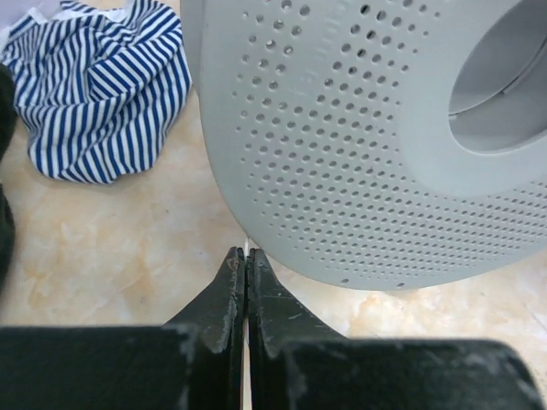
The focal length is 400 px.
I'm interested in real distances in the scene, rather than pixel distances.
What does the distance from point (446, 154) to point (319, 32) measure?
0.203 ft

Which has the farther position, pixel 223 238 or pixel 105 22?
pixel 105 22

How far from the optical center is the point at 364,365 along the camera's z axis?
32mm

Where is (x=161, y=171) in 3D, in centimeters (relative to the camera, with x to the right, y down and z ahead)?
(-11.4, -3.4, 39.9)

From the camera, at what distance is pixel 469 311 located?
0.366 metres

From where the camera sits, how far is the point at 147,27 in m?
0.420

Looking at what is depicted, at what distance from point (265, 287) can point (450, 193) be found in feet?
0.259

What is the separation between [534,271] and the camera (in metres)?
0.386

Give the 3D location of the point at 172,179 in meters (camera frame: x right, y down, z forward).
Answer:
(-0.103, -0.026, 0.397)

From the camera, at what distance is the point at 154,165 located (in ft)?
1.316

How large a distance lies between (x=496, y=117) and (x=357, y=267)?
74 millimetres

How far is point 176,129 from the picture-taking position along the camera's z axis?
1.382 feet

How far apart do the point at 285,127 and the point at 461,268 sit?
115 millimetres

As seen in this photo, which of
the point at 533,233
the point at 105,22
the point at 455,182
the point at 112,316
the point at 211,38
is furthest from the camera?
the point at 105,22

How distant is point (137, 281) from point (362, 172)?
0.931 ft

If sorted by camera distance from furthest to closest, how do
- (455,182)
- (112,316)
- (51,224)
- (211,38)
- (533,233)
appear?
(51,224), (112,316), (533,233), (455,182), (211,38)

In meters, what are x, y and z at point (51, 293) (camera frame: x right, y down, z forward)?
(-0.200, 0.079, 0.342)

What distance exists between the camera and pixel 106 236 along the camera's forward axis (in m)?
0.367

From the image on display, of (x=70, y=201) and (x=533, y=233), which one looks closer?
(x=533, y=233)

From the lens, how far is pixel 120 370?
31 mm

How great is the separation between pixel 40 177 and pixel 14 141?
0.184ft

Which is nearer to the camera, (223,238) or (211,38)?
(211,38)

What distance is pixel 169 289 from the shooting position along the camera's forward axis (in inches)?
13.87
